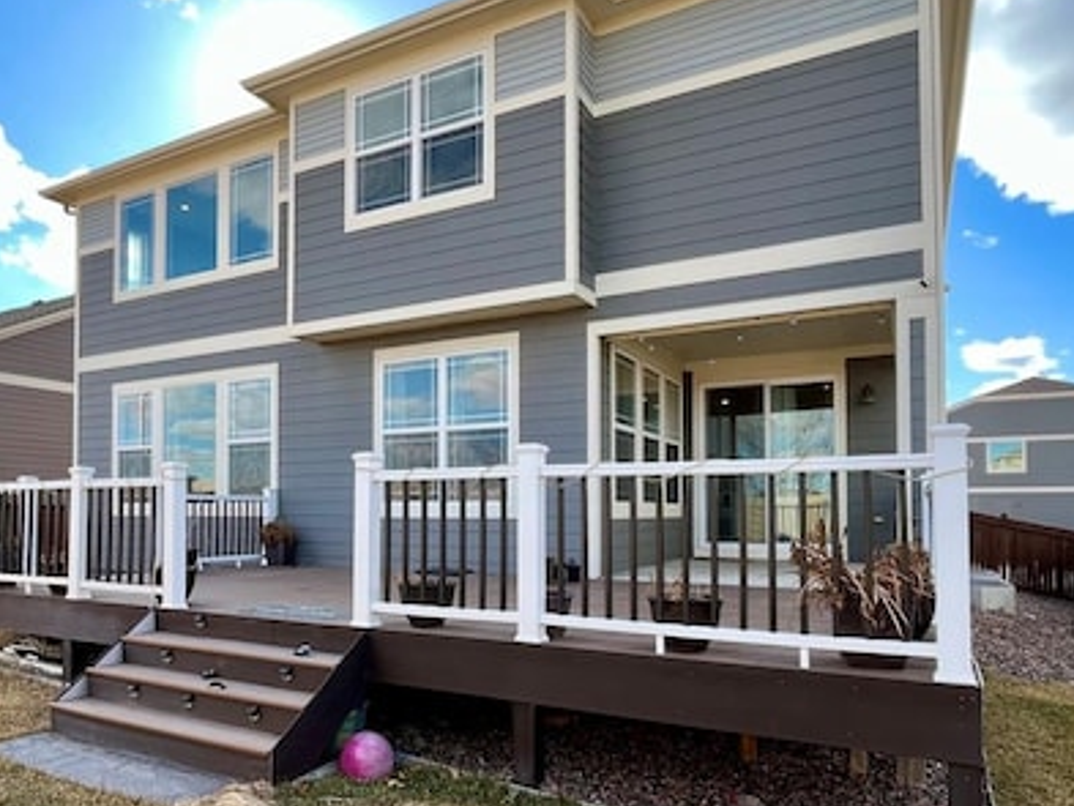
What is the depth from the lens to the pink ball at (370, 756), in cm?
432.8
